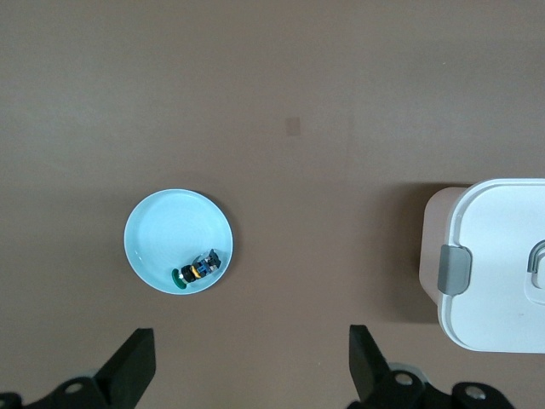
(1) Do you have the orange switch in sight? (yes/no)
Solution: No
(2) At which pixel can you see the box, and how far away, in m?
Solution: <494, 273>, 0.428m
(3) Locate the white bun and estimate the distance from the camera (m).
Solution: Not found
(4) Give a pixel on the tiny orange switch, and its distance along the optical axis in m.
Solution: Can't see any tiny orange switch
